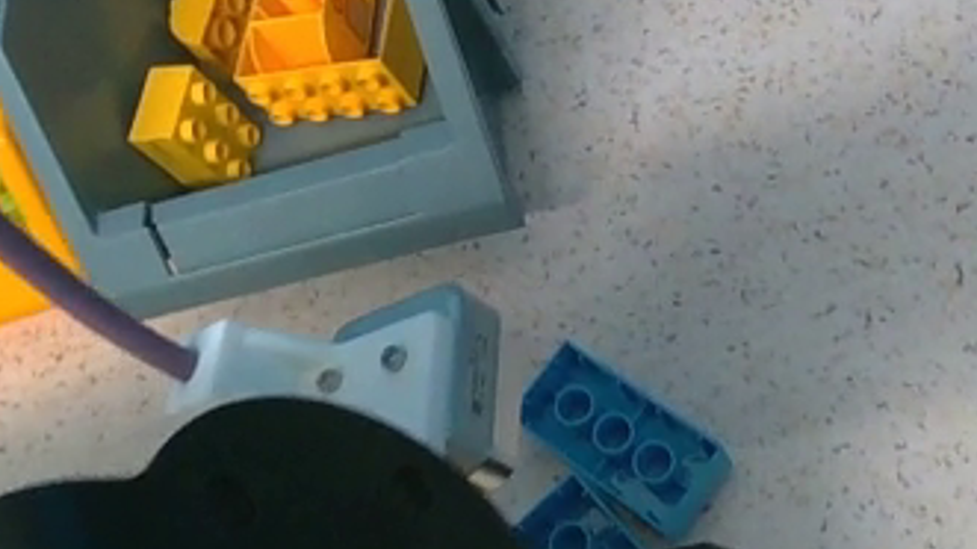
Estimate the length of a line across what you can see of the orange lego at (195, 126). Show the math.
Physical size ~ 3.5 cm
Edges: (161, 163), (223, 96)
Size in the image = sqrt((223 - 161)**2 + (163 - 96)**2) = 91 px
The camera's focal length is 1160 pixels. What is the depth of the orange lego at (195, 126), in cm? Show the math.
Distance = focal length * physical size / size in the image = 1160 * 3.5 / 91 = 44.6 cm
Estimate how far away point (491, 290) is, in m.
0.416
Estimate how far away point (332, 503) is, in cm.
13.4
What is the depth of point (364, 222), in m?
0.387
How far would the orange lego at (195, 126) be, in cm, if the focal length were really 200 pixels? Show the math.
Distance = focal length * physical size / size in the image = 200 * 3.5 / 91 = 7.7 cm
